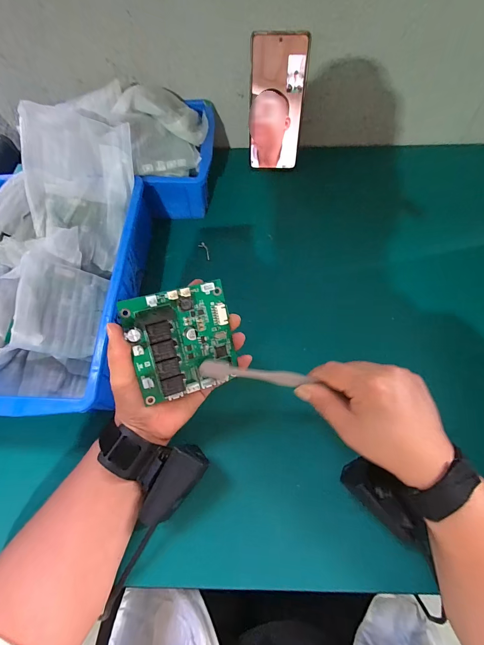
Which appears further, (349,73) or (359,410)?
(349,73)

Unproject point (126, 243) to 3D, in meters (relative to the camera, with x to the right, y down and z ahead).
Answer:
(-0.129, -0.089, 0.337)

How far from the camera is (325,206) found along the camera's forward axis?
1.528 ft

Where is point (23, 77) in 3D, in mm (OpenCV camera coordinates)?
(-309, -347, 428)

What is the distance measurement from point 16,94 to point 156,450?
54.6cm

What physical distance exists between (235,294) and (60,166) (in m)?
0.248

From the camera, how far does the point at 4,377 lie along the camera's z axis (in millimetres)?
314

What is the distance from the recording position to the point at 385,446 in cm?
23.5

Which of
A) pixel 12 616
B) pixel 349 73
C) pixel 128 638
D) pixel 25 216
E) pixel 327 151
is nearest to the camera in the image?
pixel 12 616

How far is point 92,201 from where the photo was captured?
1.178 ft

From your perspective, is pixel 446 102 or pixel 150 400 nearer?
pixel 150 400

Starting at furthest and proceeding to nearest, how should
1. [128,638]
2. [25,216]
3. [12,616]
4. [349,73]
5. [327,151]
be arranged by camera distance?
[327,151] → [349,73] → [128,638] → [25,216] → [12,616]

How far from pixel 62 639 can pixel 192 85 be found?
630 mm

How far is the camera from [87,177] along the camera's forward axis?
0.358 metres

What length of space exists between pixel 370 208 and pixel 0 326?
50.4 cm

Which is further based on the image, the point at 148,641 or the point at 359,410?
the point at 148,641

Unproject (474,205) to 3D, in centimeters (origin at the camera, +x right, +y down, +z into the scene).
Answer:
(35.0, -17.6, 45.4)

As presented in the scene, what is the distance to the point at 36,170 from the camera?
0.329m

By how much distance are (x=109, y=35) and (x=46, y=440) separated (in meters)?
0.519

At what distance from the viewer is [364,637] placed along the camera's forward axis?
31.1 centimetres

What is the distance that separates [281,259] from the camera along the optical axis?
1.369ft

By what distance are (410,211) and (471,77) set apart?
194 millimetres

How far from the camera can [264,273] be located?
41.2 cm
